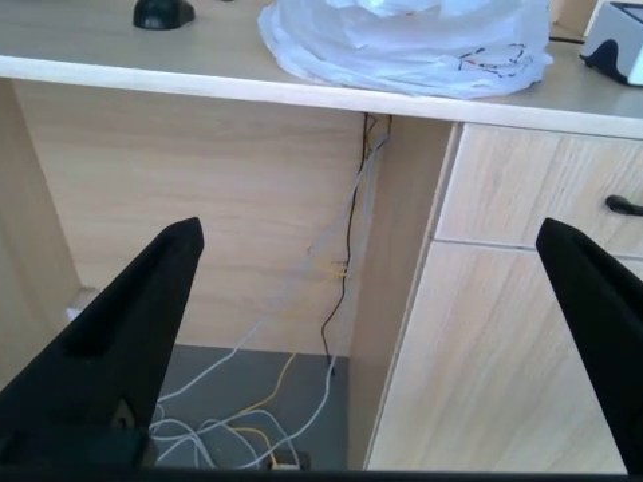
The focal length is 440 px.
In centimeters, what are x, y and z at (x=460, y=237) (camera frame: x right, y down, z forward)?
(14.5, -0.3, 44.8)

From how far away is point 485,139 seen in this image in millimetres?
378

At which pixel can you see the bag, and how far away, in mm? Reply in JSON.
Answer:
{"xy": [409, 40], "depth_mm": 317}

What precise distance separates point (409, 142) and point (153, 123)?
535 mm

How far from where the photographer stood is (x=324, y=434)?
1.070 m

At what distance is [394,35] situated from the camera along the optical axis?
313 millimetres

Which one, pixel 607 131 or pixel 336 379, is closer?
pixel 607 131

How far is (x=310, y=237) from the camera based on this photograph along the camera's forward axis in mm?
996

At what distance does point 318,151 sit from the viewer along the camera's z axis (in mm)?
866

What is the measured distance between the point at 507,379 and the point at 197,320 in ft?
2.878

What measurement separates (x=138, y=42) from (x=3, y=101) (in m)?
0.556

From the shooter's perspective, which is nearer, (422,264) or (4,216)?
(422,264)

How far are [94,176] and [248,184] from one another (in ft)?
1.091

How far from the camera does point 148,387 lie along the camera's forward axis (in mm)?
93

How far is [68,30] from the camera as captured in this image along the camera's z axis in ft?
1.495

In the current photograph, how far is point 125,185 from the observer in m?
0.950

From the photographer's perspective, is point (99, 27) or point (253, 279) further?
point (253, 279)

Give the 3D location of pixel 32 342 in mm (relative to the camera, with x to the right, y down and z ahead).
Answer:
(-644, 226, 973)
